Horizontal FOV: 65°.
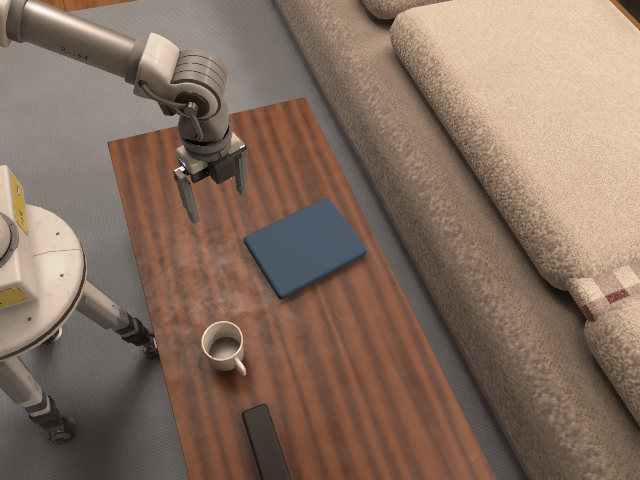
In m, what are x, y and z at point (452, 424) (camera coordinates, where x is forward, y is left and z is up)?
(1.158, -0.303, -0.422)

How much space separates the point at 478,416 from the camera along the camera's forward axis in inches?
61.58

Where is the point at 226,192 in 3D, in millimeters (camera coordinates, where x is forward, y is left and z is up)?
(1426, 263, 134)

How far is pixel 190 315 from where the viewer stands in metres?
1.24

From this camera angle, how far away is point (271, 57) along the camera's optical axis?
2.29 m

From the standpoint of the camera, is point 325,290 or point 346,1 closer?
point 325,290

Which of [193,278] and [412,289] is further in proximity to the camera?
[412,289]

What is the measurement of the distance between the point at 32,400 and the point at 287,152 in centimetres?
92.7

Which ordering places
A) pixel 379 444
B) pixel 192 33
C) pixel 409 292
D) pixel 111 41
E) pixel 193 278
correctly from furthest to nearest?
pixel 192 33 > pixel 409 292 > pixel 193 278 > pixel 379 444 > pixel 111 41

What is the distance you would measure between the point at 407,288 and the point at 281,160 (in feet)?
2.10

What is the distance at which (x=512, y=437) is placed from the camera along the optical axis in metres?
1.34

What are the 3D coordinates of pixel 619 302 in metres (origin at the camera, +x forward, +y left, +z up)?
(1.145, -0.677, -0.141)

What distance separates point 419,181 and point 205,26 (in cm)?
144.6

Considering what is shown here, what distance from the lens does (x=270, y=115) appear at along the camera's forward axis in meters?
1.58

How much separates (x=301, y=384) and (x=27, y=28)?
895 millimetres

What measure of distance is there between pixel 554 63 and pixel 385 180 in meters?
0.60

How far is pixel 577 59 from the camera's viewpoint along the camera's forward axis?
4.941ft

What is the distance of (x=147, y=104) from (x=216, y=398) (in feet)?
4.60

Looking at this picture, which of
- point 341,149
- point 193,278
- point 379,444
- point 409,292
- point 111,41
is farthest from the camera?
point 341,149

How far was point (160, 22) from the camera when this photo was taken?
7.695 ft

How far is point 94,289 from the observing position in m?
1.19

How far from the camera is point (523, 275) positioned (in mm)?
1310

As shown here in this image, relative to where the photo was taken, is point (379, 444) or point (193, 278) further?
point (193, 278)
